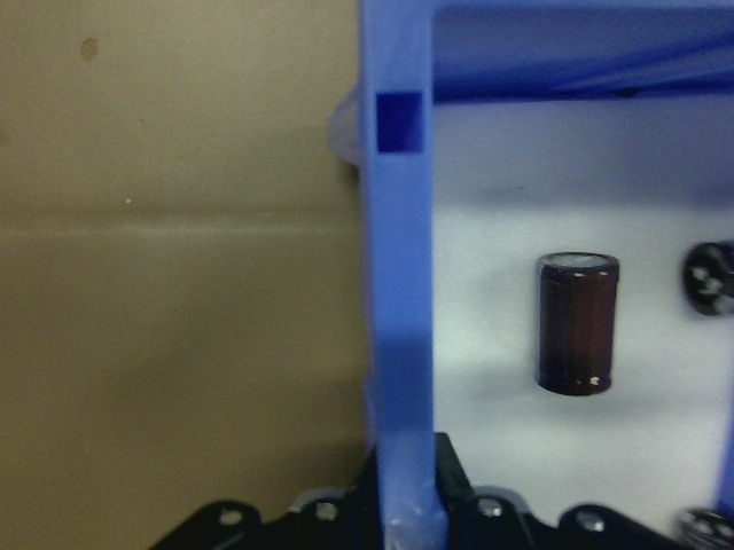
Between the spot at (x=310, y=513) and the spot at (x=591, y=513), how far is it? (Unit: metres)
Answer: 0.057 m.
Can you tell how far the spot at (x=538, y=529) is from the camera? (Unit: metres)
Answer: 0.104 m.
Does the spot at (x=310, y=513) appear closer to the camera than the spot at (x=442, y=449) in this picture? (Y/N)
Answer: Y.
